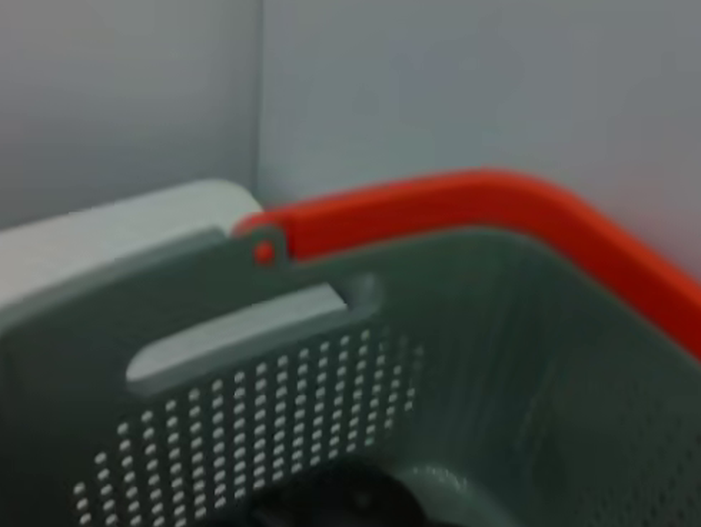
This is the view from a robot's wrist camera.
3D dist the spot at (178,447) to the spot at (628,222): 217 mm
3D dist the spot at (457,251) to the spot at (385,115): 175 mm
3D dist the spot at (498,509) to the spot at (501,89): 226 mm
